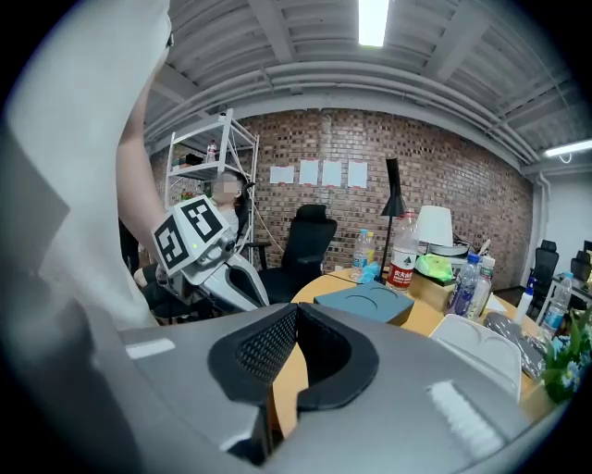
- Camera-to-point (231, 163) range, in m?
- Roughly 1.56 m
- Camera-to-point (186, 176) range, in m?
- Roughly 1.34 m
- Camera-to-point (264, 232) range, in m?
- Roughly 1.68 m
